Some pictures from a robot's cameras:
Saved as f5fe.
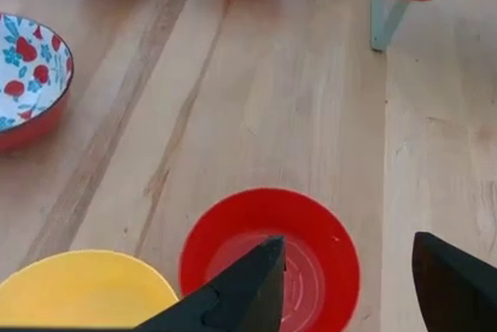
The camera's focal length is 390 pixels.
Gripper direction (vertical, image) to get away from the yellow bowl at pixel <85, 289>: up.
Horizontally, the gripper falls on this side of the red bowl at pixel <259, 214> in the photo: right
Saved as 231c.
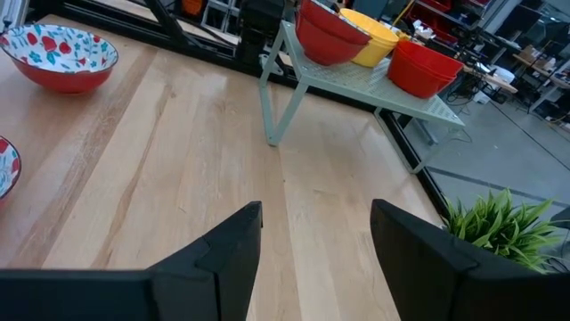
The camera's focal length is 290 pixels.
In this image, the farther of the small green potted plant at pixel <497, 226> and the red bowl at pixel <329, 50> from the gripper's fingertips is the red bowl.
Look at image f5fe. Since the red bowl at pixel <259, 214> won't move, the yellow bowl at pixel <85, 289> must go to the right in the image to meet it.
